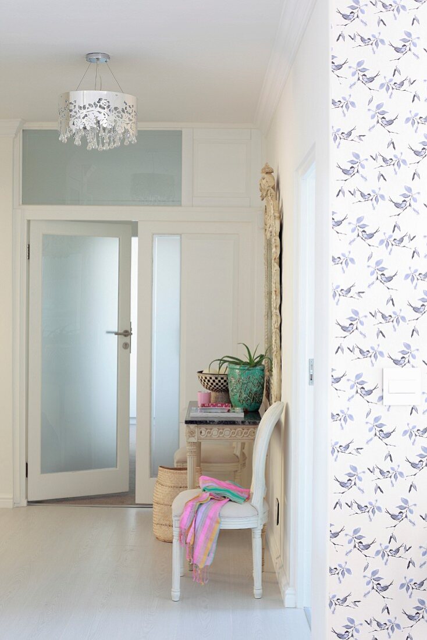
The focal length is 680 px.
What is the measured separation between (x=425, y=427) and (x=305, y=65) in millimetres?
1560

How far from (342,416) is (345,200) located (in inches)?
26.7

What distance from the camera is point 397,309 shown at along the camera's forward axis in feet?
7.02

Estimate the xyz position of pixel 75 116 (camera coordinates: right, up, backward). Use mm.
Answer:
(-647, 957, -3203)

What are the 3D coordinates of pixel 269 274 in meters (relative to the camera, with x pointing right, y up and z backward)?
(0.32, 0.26, -3.97)

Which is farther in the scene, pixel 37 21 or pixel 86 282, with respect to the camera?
pixel 86 282

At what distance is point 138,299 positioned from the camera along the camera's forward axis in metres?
4.81

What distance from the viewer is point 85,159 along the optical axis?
188 inches

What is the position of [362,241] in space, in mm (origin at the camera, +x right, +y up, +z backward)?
(467, 246, -2141)

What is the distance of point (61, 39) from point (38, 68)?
48cm

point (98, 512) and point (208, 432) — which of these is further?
point (98, 512)

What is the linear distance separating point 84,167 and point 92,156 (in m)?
0.10

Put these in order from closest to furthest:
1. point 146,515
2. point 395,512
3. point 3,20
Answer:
point 395,512 < point 3,20 < point 146,515

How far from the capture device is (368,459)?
2.15m

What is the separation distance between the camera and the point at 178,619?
3000 mm

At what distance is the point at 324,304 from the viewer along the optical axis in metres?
2.19

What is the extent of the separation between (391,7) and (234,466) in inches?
109

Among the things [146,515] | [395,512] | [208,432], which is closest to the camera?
[395,512]

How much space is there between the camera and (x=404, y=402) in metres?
2.13

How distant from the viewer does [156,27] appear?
301cm

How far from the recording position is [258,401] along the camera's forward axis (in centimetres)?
394

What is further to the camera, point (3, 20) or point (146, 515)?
point (146, 515)

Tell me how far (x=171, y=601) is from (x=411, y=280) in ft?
6.42
